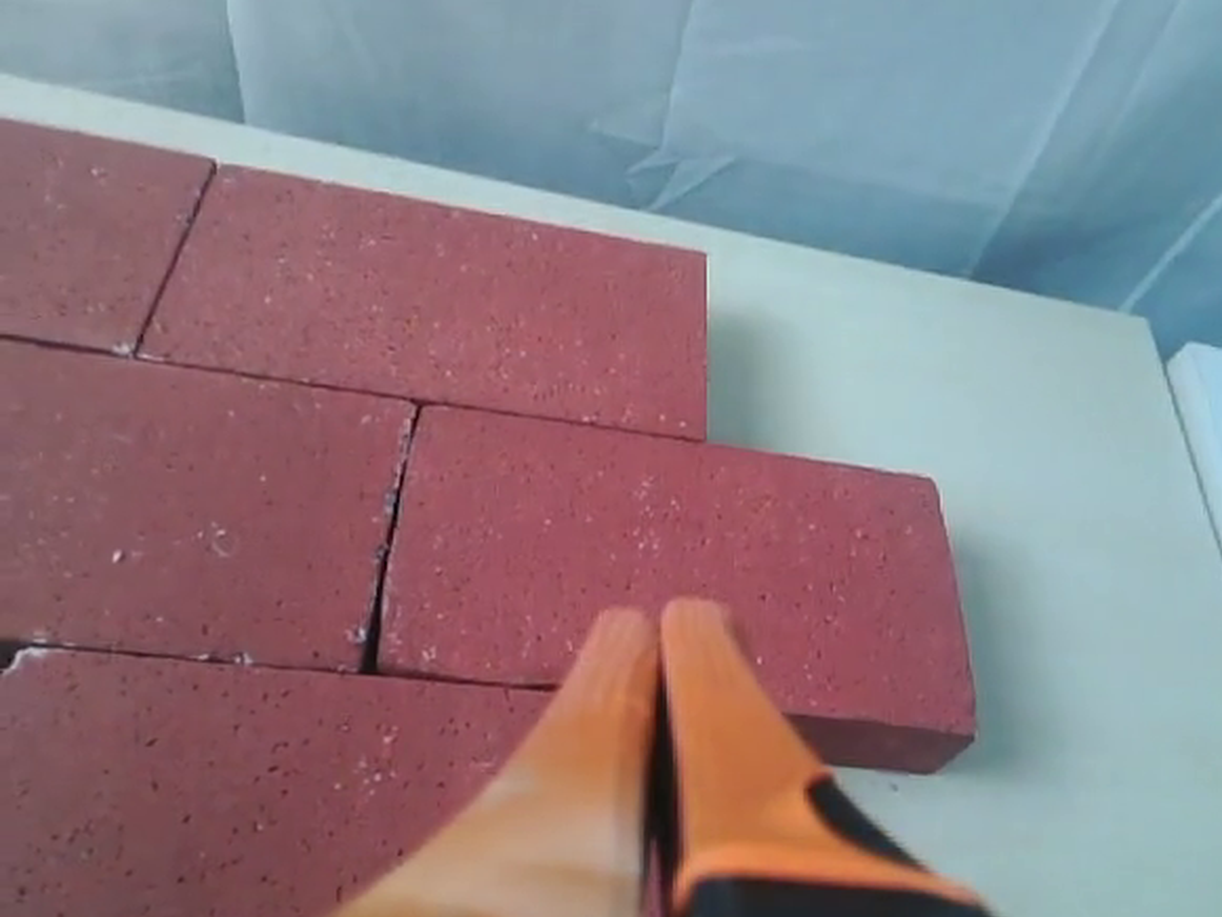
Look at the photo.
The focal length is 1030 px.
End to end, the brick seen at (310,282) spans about 0.23 meters.
